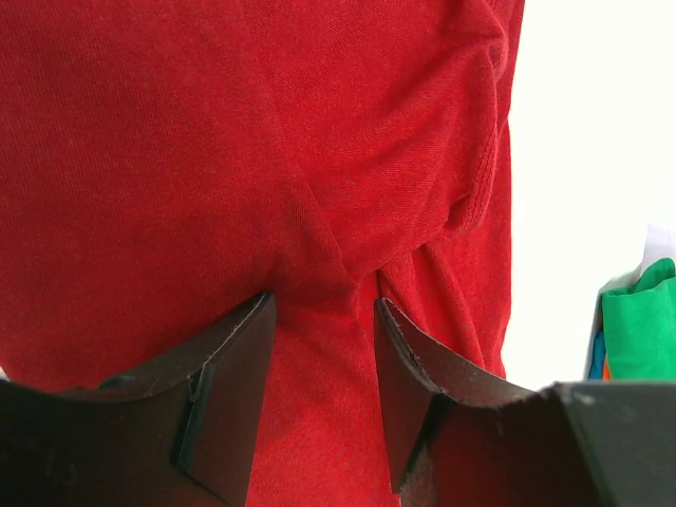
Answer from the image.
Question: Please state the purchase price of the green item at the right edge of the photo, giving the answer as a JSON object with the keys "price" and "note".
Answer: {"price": null, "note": "The price cannot be determined from the photo."}

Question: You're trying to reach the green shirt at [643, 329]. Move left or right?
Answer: For the green shirt at [643, 329], it's right.

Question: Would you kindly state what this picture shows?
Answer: The picture shows a large, rumpled piece of red fabric lying on a white surface.

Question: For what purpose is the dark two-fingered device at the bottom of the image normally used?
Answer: Grasping and holding objects.

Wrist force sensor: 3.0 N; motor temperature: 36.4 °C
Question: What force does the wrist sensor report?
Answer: The wrist sensor reports a force of 3.0 N.

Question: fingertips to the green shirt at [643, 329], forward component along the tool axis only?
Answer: 125 millimetres in the pointing direction.

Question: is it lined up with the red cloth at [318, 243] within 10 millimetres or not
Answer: no

